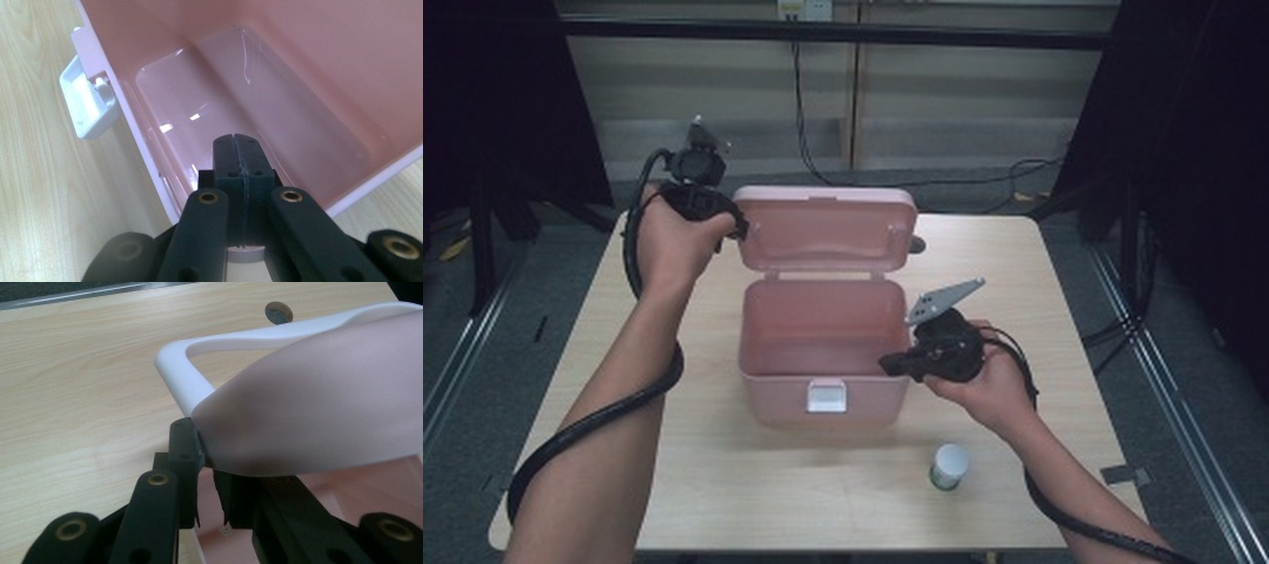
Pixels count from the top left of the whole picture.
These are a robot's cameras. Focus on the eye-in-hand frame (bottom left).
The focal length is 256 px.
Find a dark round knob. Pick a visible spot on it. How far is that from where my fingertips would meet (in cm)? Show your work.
Where the fingertips would meet: at (200, 440), depth ≈ 11.4 cm
Dark round knob: at (279, 311), depth ≈ 42.6 cm
Forward = object depth - fingertip depth = 42.6 - 11.4 = 31.2 cm
Right of the fingertips ≈ 15.9 cm
Down from the fingertips ≈ -19.4 cm
Straight-line distance = √(forward² + right² + down²) = √(31.2² + 15.9² + (-19.4)²) = 40.0 cm
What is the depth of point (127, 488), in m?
0.31
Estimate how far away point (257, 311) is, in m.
0.41
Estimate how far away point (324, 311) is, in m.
0.43
